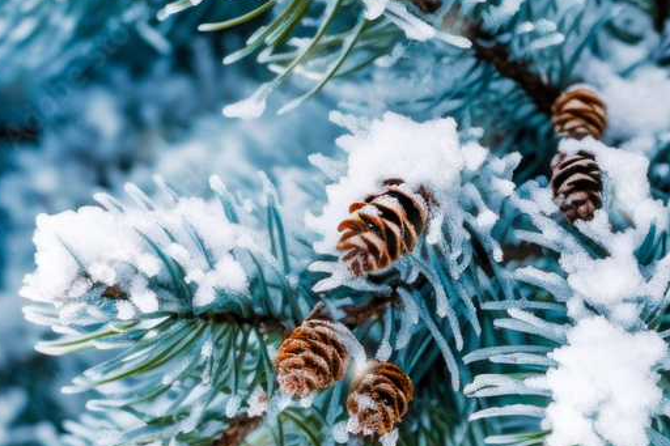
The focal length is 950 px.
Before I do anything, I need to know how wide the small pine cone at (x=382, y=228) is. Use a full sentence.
The small pine cone at (x=382, y=228) measures 2.0cm across.
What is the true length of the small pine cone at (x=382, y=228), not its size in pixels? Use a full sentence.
The estimate for the length of the small pine cone at (x=382, y=228) is 3.1cm.
